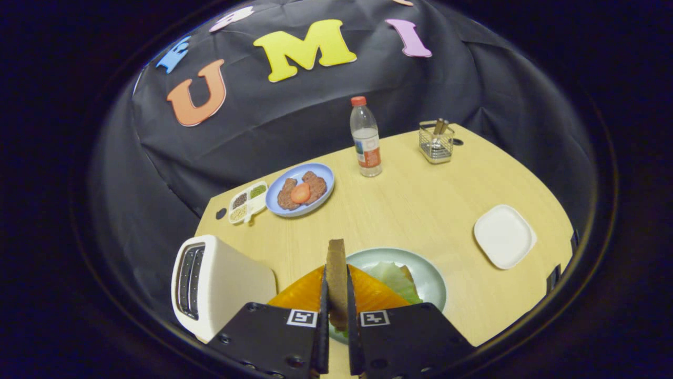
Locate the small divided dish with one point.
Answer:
(247, 201)

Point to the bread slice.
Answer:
[336, 273]

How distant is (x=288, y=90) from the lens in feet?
1.725

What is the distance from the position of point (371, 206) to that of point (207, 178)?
2.555 feet

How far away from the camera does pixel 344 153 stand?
60.2cm

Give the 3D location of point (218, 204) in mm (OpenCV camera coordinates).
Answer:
(-490, 51, 545)

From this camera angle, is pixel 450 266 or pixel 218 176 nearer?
pixel 450 266

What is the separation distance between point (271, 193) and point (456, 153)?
0.605m

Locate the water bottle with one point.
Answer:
[365,138]

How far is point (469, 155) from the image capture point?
0.420m

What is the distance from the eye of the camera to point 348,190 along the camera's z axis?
1.433ft

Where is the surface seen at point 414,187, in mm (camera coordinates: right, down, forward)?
(177, -17, 388)

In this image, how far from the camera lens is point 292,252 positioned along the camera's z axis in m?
0.320

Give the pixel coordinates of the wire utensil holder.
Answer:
(436, 141)

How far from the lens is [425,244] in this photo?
26.6 cm

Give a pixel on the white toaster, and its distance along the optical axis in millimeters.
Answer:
(221,284), 133 millimeters

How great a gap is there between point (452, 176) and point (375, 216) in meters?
0.249

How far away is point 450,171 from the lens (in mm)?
396

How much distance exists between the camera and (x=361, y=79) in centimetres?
53.6

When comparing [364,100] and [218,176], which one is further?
[218,176]

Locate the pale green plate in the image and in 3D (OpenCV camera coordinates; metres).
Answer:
(431, 279), at (0.138, 0.151, 0.200)

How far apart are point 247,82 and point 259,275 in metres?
0.745

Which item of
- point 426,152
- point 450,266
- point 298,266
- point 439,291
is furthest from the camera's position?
point 426,152
